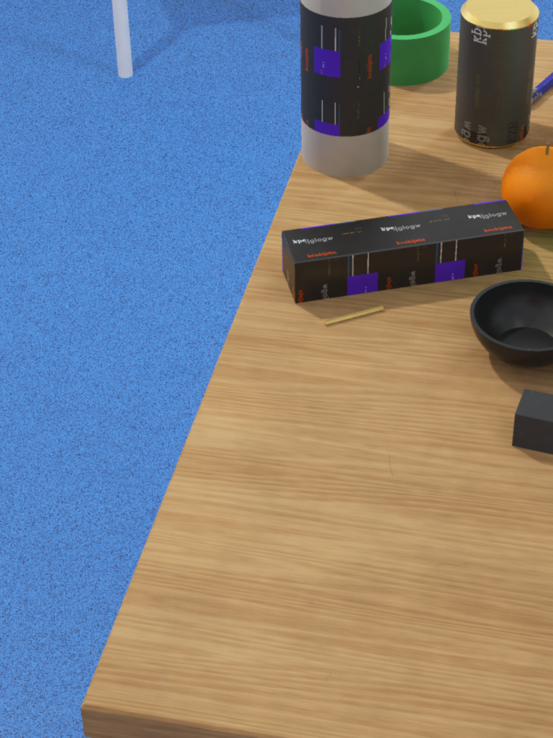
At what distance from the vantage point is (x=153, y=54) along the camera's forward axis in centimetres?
330.0

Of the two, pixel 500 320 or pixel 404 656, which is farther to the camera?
pixel 500 320

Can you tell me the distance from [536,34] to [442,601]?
57.5cm

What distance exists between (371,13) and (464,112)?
154mm

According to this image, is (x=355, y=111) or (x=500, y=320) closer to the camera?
(x=500, y=320)

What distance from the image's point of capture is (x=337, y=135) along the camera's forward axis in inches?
55.52

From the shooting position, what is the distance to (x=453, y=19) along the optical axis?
3.390 m

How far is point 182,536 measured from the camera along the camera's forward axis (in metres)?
1.098

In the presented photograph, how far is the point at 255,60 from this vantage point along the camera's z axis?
3274mm

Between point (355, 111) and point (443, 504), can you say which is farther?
point (355, 111)

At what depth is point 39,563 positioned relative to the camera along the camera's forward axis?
2.210 meters

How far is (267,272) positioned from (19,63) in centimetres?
208.4

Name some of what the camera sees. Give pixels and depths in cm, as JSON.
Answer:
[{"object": "box", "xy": [402, 251], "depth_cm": 128.5}, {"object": "can", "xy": [495, 71], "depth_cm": 141.4}]

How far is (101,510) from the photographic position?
228.8cm

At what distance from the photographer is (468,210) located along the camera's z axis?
1321mm

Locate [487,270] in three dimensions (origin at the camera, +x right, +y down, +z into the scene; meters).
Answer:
(0.166, -0.077, 1.316)

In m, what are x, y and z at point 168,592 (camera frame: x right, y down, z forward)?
(-0.068, 0.142, 1.058)

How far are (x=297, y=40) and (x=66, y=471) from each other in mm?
1310
